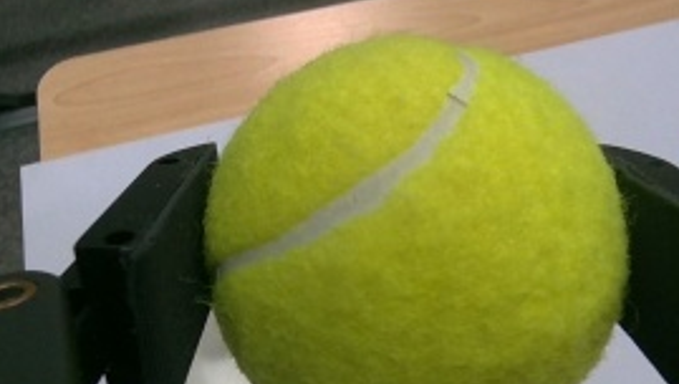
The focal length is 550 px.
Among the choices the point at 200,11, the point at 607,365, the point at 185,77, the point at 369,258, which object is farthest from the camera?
the point at 200,11

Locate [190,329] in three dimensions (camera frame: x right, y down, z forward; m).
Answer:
(-0.025, 0.023, 0.092)

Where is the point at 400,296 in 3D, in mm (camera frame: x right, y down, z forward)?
(8, 14, 72)

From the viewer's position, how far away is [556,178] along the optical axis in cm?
7.7

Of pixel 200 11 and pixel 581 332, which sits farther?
pixel 200 11

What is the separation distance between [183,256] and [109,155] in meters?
0.235

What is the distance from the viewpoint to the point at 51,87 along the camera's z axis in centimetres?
36.2

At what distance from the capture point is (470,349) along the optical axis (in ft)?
0.237

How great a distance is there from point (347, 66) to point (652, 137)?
0.279 m

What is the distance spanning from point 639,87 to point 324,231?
316 mm

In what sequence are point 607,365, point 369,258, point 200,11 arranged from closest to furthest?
point 369,258 → point 607,365 → point 200,11

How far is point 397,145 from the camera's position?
0.075 meters

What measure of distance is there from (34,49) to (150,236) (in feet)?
4.942

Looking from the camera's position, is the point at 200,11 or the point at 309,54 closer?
the point at 309,54

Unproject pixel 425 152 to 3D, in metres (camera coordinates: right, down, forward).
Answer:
(0.012, -0.005, 0.074)

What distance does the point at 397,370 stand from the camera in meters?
0.074

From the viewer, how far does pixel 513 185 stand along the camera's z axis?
74 millimetres

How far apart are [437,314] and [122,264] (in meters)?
0.043

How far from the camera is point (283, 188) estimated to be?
81 mm

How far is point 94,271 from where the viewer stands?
0.250 ft

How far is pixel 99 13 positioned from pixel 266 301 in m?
1.538

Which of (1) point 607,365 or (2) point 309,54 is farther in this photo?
(2) point 309,54

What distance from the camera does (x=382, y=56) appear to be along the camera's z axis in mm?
85
